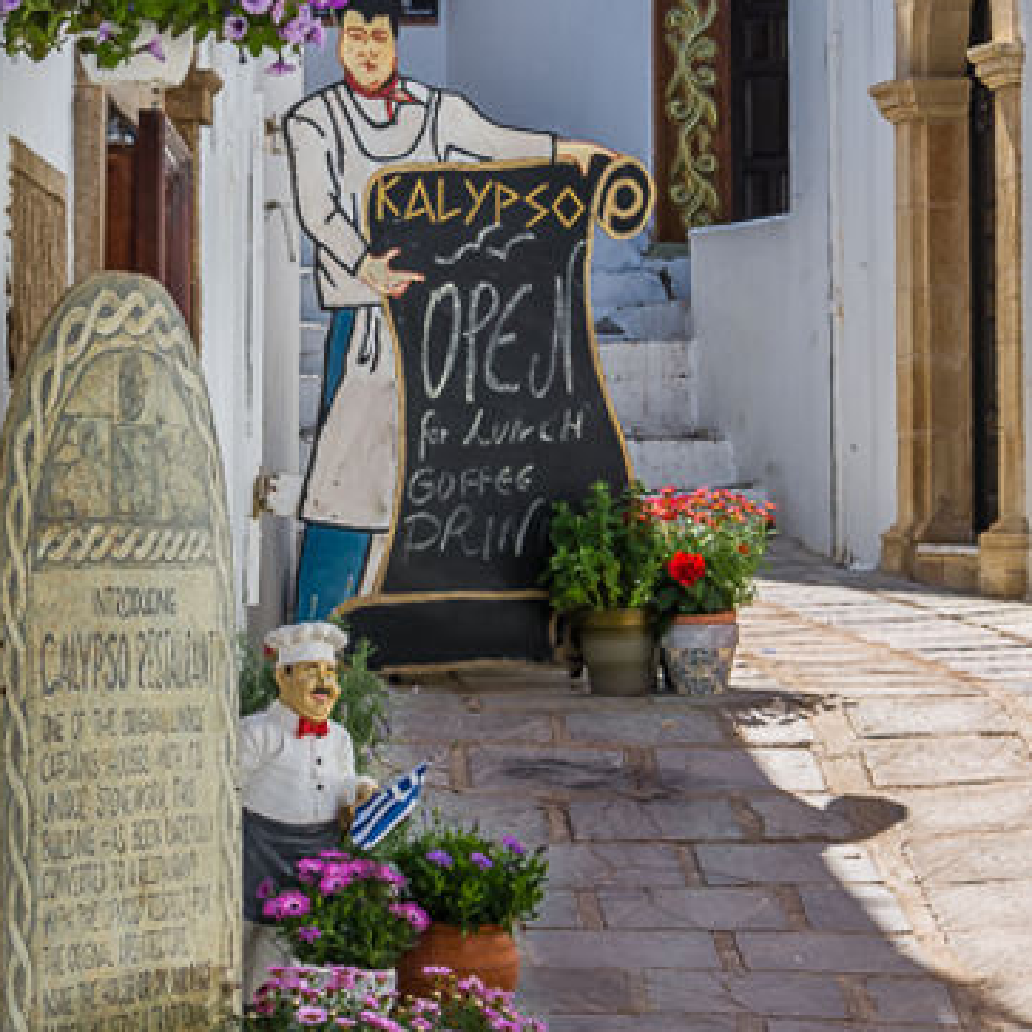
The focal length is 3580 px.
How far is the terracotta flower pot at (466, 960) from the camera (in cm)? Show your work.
Edge pixels: (398, 964), (521, 964)
Actual size ≈ 26.8 cm
Apparent size = 521 - 398 = 123 px
Depth = focal length * actual size / apparent size = 3580 * 26.8 / 123 = 780.0 cm
